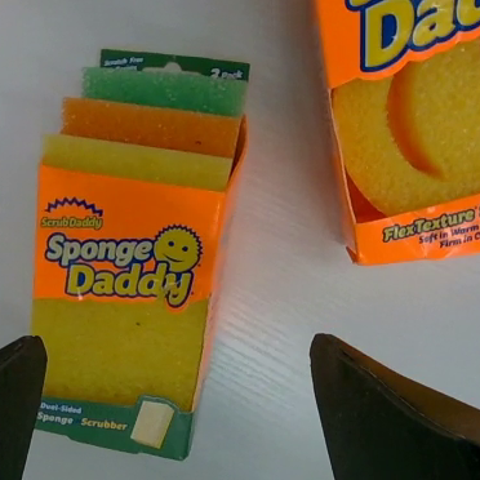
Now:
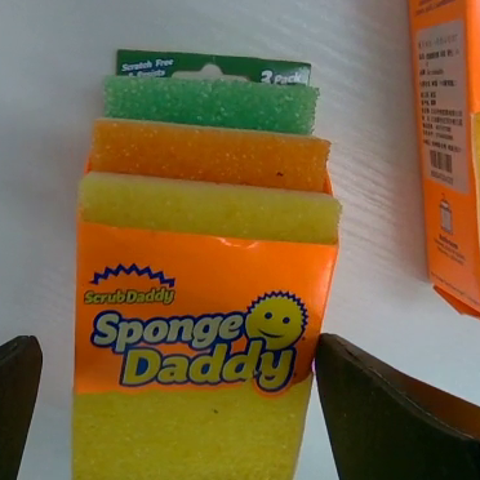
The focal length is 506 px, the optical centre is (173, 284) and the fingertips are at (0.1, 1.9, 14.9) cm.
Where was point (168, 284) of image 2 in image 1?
[98, 214]
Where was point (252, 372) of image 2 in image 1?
[160, 289]
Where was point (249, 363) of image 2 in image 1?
[157, 281]
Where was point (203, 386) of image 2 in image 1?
[125, 298]
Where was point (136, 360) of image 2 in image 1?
[76, 274]
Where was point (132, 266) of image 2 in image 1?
[73, 199]
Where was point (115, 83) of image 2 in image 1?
[91, 72]
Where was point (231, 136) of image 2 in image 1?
[164, 111]
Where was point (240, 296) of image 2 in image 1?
[150, 226]
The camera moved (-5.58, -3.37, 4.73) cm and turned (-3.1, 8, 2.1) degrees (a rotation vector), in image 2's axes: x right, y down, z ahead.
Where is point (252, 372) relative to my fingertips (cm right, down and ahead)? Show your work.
In image 1: (160, 289)
Lens distortion: small
Without the rotation = (160, 289) rotated by (3.1, -8, -2.1) degrees = (88, 263)
Parallax in x = 88 - 252 = -164 px
Pixels from centre = 88 - 173 = -85 px
Depth = (focal length * move right - pixels from centre * move ahead) / parallax = (506 * (-5.58) - (-85) * 4.73) / (-164) = (-2823.48 - (-402.05)) / (-164) = -2421.43 / (-164) = 14.8 cm
Right of the camera = (x - centre x) * depth / focal length = (252 - 173) * 14.8 / 506 = 2.3 cm
Down from the camera = (y - centre y) * depth / focal length = (372 - 284) * 14.8 / 506 = 2.6 cm
From the fingertips = (right, down, depth) - fingertips = (2.3, 2.6, 14.8) - (0.1, 1.9, 14.9) = (2.2, 0.7, -0.1) cm
Between the fingers? maybe
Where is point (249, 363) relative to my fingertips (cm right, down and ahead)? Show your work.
In image 1: (157, 281)
Lens distortion: small
Without the rotation = (157, 281) rotated by (3.1, -8, -2.1) degrees = (85, 255)
Parallax in x = 85 - 249 = -164 px
Pixels from centre = 85 - 173 = -88 px
Depth = (focal length * move right - pixels from centre * move ahead) / parallax = (506 * (-5.58) - (-88) * 4.73) / (-164) = (-2823.48 - (-416.24)) / (-164) = -2407.24 / (-164) = 14.7 cm
Right of the camera = (x - centre x) * depth / focal length = (249 - 173) * 14.7 / 506 = 2.2 cm
Down from the camera = (y - centre y) * depth / focal length = (363 - 284) * 14.7 / 506 = 2.3 cm
From the fingertips = (right, down, depth) - fingertips = (2.2, 2.3, 14.7) - (0.1, 1.9, 14.9) = (2.1, 0.4, -0.2) cm
Between the fingers? maybe
